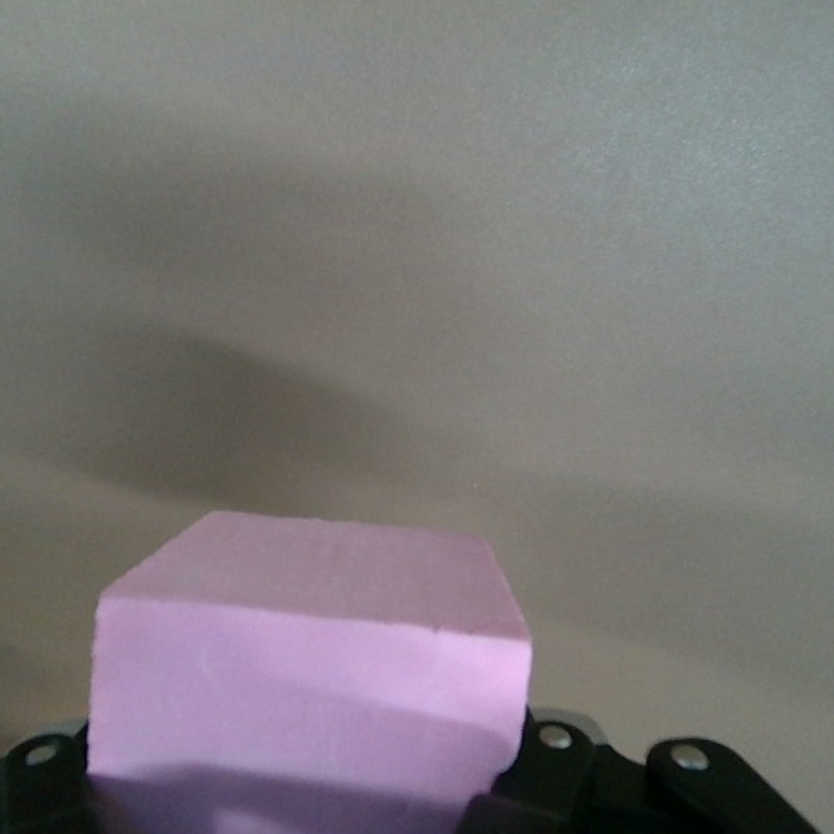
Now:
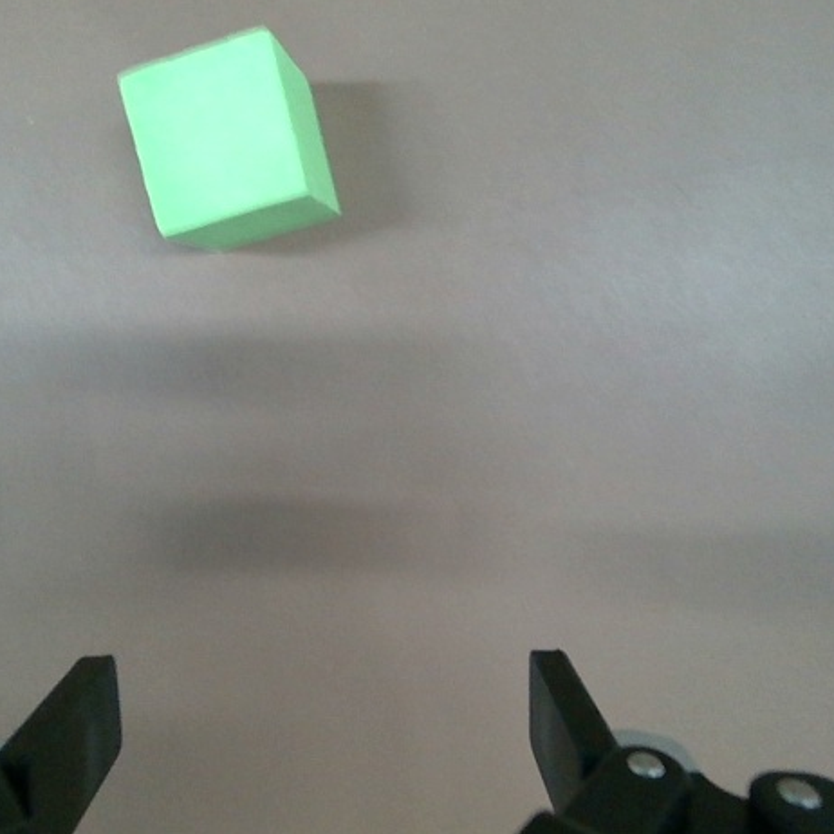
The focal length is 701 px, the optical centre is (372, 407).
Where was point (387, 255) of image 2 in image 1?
out of view
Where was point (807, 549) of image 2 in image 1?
[774, 171]
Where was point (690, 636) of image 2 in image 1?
[601, 252]
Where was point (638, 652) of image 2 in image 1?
[533, 258]
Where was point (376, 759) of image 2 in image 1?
[189, 328]
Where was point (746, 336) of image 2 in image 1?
out of view
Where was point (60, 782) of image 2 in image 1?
on the gripper
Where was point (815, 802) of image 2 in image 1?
on the gripper
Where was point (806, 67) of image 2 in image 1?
out of view
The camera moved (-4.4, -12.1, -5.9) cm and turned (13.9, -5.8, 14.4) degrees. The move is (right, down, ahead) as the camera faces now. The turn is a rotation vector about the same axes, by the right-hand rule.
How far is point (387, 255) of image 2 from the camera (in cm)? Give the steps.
Same point in image 1: out of view, so can't triangulate
Estimated depth ≈ 31.1 cm
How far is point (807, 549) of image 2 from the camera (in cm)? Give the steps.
Same point in image 1: (774, 171)
Lens distortion: small
Corrected for the turn = (774, 171) rotated by (-13.9, 5.8, -14.4) degrees = (790, 241)
Disparity in y = 241 - 549 = -308 px
Pixels from centre = 241 - 407 = -166 px
Depth = (focal length × move down - pixels from centre × move ahead) / disparity = (701 × (-12.1) - (-166) × (-5.9)) / (-308) = (-8482.1 - 979.4) / (-308) = -9461.5 / (-308) = 30.7 cm
